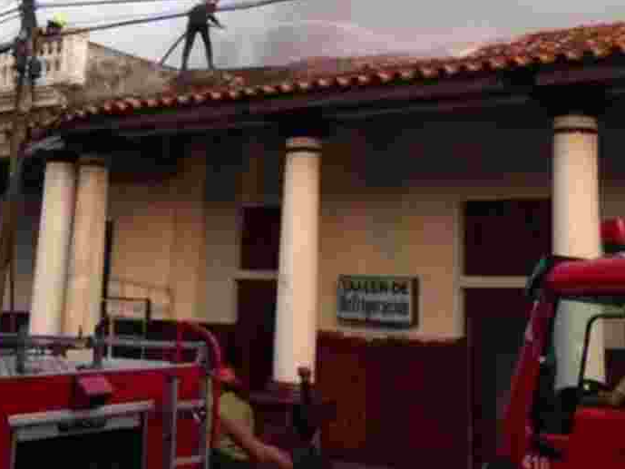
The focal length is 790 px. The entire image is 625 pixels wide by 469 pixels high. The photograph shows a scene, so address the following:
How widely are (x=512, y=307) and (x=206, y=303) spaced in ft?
15.2

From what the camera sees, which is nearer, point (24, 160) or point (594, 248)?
point (594, 248)

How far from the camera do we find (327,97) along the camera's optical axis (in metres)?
9.17

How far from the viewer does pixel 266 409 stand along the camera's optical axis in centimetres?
939

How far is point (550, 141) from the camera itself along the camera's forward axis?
9762 mm

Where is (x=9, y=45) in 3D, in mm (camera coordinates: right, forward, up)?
(-4663, 11822, 2905)

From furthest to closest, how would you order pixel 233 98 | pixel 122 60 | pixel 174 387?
pixel 122 60
pixel 233 98
pixel 174 387

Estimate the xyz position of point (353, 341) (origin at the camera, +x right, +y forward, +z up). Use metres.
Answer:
(0.54, 10.58, -1.42)

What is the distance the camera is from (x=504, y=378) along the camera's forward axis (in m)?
10.2

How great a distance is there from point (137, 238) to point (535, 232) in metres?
6.23

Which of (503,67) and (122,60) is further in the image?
(122,60)

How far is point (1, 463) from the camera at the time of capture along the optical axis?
3.71 metres

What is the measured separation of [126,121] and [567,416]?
25.1ft

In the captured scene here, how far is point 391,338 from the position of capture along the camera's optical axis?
10359 mm

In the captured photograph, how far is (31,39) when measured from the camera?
1152 centimetres

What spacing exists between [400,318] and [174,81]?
7.10 m

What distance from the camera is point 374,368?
1037cm

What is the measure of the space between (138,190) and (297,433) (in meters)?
5.54

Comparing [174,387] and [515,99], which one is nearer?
[174,387]

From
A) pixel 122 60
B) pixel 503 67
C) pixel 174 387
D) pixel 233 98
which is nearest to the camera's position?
pixel 174 387

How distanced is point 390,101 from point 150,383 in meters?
5.17

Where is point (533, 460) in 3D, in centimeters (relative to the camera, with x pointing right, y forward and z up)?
(123, 454, -126)

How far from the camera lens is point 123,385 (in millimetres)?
4589
